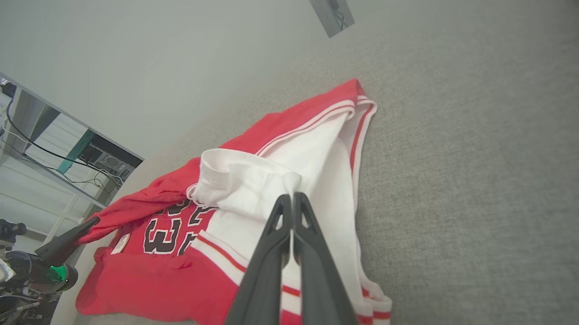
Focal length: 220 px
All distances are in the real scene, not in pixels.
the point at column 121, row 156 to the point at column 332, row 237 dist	1559 mm
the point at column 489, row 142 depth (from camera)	117 mm
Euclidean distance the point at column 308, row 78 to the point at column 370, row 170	191 mm
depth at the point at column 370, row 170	151 mm
